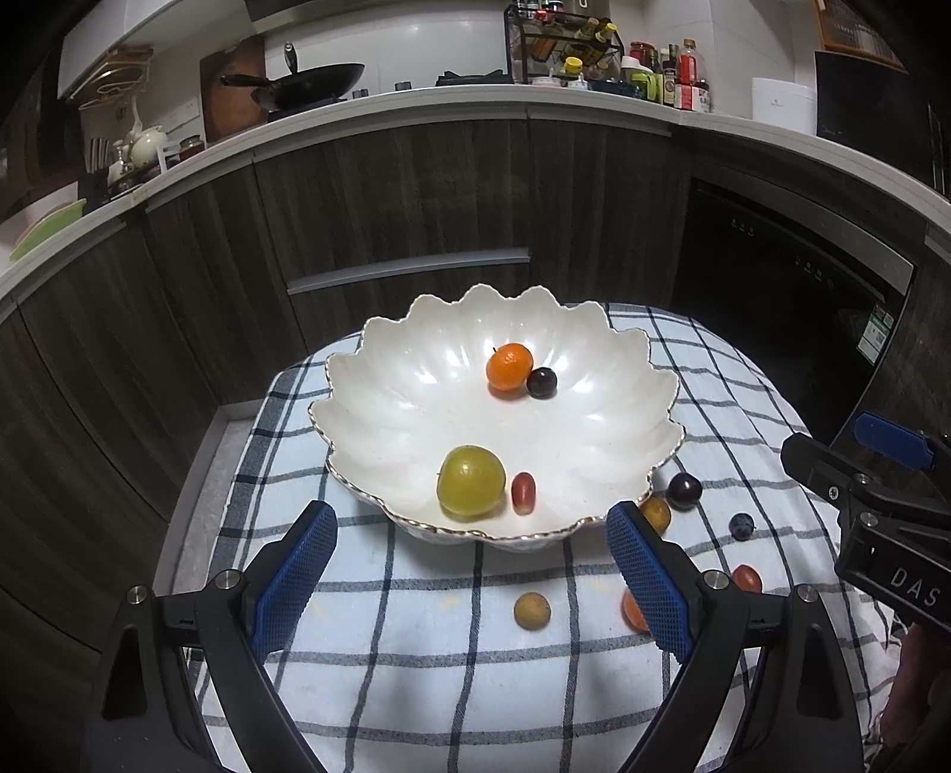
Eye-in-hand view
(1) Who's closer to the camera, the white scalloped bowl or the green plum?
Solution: The green plum.
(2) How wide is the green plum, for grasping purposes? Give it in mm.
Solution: Roughly 44mm.
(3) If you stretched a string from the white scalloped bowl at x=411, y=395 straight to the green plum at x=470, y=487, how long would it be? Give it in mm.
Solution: Roughly 143mm.
